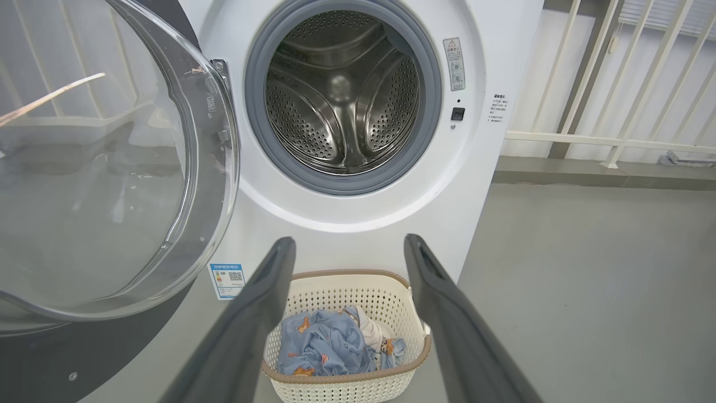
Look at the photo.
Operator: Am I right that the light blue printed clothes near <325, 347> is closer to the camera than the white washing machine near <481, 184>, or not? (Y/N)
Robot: Y
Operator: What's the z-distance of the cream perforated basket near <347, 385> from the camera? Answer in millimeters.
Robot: 382
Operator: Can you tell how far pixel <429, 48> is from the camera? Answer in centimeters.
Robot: 42.2
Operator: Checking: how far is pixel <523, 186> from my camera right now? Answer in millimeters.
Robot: 1388
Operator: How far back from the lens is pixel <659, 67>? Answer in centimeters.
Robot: 117.5
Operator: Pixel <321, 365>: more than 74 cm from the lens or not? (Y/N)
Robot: N
